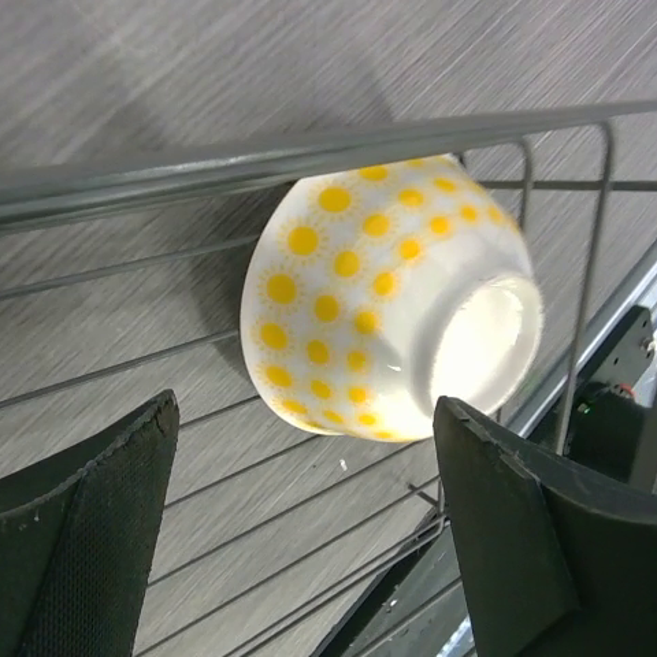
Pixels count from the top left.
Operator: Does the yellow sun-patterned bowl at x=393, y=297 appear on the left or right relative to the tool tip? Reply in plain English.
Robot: To grasp the yellow sun-patterned bowl at x=393, y=297, the jaws have to slide right.
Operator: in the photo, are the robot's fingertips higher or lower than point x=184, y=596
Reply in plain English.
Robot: In the photo, the robot's fingertips appear higher than point x=184, y=596.
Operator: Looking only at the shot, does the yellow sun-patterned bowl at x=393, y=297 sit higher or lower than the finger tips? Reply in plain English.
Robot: The yellow sun-patterned bowl at x=393, y=297 is higher in the shot.
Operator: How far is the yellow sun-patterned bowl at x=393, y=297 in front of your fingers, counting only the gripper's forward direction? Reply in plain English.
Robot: Only counting the approach direction, the yellow sun-patterned bowl at x=393, y=297 is forward of the fingertip plane by 1.0 in.
